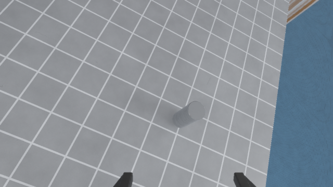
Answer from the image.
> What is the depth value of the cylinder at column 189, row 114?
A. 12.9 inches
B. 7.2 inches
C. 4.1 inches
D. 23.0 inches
A
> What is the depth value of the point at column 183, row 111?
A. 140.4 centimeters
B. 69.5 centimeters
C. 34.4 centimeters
C
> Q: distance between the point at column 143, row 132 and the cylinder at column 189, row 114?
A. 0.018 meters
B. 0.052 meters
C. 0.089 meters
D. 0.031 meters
C
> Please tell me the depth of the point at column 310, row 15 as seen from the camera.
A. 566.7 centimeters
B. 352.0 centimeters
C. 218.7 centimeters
C
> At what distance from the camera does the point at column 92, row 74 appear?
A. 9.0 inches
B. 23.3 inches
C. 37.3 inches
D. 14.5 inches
D
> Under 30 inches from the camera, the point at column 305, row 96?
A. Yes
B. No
B
